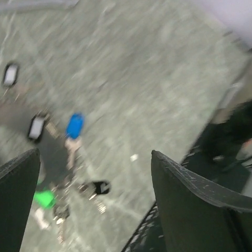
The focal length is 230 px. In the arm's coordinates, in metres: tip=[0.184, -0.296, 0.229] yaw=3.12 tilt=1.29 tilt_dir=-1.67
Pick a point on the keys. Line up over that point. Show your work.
Keys: at (74, 126)
Where the gripper would land: (61, 190)
Gap right in the picture: about 0.012 m
Gap up in the picture: about 0.102 m
Picture right, in the arm's axes = (cos(yaw), sin(yaw)) = (cos(3.12), sin(3.12)) = (-1.000, 0.022)
Picture up, in the arm's axes = (-sin(yaw), cos(yaw)) = (-0.022, -1.000)
Move = gap right * picture right + gap up * picture up = 0.012 * (-1.000, 0.022) + 0.102 * (-0.022, -1.000) = (-0.014, -0.102) m
Target = tip + move = (0.184, -0.296) + (-0.014, -0.102) = (0.170, -0.398) m
Length of the move = sqrt((-0.014)^2 + (-0.102)^2) = 0.103 m
Already lined up (within 0.02 m)? 0.103 >= 0.02, so no
